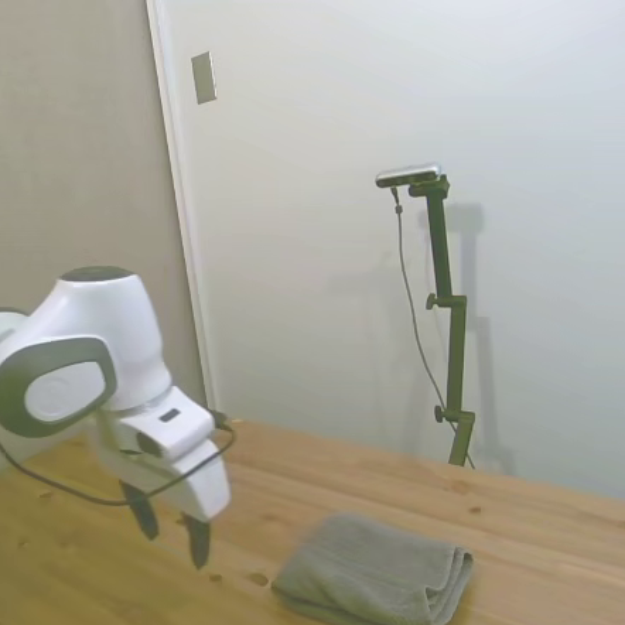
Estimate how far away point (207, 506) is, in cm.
54.0
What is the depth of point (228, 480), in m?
0.559
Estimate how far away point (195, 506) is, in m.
0.555
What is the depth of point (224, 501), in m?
0.556
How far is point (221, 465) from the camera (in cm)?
55.1
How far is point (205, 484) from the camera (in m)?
0.536
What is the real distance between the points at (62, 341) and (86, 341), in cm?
2.0
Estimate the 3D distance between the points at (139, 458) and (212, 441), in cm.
9.9
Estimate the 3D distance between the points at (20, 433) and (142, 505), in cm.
23.3
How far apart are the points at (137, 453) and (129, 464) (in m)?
0.052
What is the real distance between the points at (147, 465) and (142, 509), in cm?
10.5
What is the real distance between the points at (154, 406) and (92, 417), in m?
0.125
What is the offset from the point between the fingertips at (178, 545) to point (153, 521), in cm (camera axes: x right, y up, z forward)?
-3.3, 2.2, 2.0
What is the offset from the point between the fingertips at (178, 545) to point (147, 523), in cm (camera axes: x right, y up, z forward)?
-3.9, 2.1, 1.3
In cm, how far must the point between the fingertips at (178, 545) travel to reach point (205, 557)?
4.8
